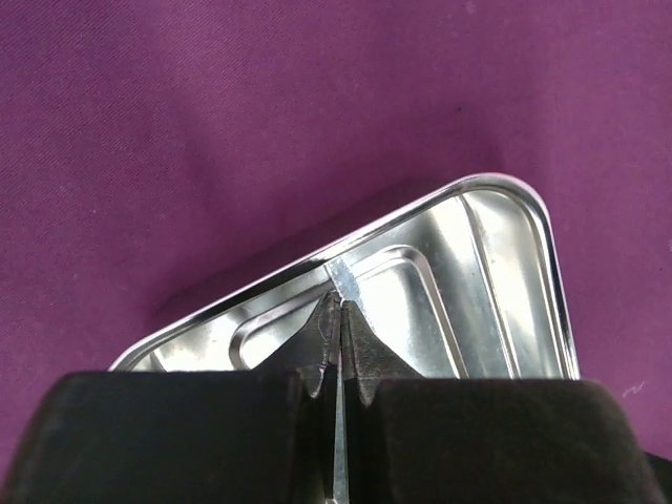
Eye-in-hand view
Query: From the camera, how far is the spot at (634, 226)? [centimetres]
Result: 20.9 cm
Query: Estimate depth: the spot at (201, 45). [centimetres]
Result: 13.3 cm
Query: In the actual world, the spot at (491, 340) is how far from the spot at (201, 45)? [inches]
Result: 7.1 in
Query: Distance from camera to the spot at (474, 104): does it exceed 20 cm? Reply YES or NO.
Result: NO
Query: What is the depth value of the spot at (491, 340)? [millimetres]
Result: 205 mm
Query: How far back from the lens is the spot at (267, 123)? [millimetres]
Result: 146 mm
